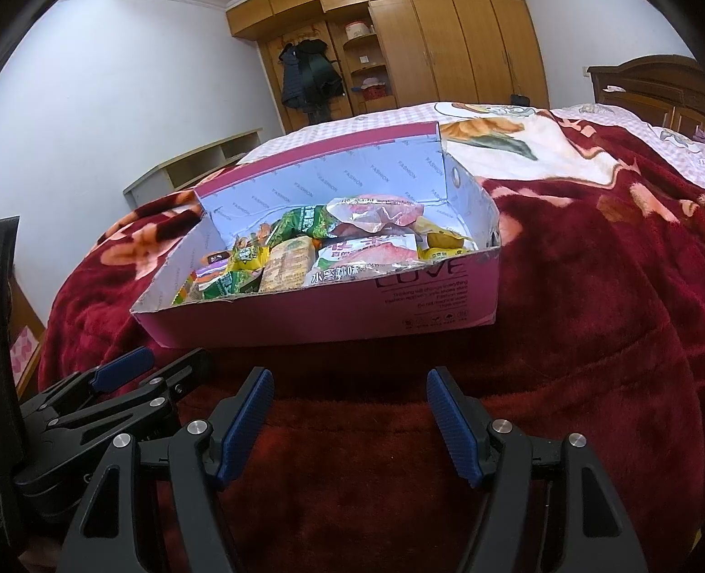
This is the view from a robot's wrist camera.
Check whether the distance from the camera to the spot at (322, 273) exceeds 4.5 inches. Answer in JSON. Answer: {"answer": true}
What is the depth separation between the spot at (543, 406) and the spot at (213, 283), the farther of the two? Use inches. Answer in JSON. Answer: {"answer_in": 4.0}
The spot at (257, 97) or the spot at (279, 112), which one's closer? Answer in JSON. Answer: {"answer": "spot at (257, 97)"}
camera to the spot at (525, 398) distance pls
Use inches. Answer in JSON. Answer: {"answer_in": 4.2}
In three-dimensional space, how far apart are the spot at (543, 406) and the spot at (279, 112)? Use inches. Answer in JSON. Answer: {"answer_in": 146.5}
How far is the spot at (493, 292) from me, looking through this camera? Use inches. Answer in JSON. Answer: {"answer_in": 5.3}
